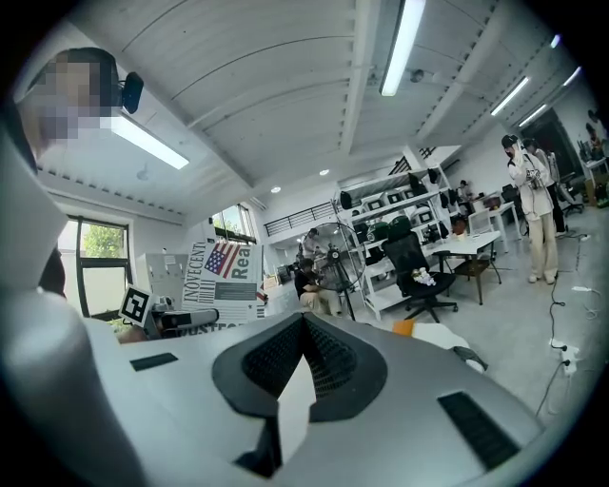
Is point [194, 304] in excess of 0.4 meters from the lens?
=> no
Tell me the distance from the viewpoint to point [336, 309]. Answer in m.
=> About 2.2 meters.
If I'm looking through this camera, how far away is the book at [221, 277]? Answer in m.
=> About 0.3 meters from the camera.
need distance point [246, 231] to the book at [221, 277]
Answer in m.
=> About 6.4 meters.
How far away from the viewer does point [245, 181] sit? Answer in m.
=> Roughly 2.3 meters from the viewpoint.
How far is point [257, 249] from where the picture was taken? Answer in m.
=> That's 0.3 meters.
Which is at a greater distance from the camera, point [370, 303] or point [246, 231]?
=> Point [246, 231], I'd say.
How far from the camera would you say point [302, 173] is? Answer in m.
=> It's roughly 2.6 meters from the lens.
